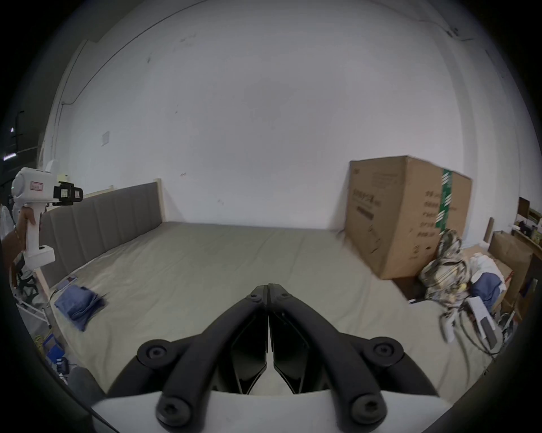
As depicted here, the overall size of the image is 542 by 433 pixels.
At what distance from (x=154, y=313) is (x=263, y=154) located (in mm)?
1047

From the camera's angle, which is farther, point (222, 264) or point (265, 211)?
point (265, 211)

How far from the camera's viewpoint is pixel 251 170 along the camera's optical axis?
1083 mm

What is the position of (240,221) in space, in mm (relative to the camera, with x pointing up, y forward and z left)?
(-31, 1198, 235)

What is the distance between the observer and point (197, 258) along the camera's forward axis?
0.709 metres

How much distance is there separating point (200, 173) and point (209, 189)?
0.150 metres

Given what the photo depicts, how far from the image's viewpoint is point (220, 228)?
1.108 metres

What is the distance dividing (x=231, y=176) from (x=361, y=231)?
922 millimetres

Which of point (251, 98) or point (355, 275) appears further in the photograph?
point (251, 98)

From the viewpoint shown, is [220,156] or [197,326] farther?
[220,156]

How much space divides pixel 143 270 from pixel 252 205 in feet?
2.674

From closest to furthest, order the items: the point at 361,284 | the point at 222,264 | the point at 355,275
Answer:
the point at 361,284
the point at 355,275
the point at 222,264

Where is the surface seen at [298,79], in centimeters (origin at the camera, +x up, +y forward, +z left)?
(95.4, 83.8, -18.8)

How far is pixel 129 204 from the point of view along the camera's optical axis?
825 millimetres

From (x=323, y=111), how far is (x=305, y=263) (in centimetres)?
95.9

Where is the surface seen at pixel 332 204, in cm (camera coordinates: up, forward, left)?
(9.0, 107.3, -43.2)

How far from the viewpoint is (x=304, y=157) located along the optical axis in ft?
3.308

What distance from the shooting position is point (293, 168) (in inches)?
41.01

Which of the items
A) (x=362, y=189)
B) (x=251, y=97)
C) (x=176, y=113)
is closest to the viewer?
(x=362, y=189)

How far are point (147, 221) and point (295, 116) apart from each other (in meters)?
1.329

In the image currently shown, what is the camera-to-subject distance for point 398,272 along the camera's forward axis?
517mm

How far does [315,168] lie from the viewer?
102.0cm

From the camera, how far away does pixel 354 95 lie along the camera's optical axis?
0.807 m
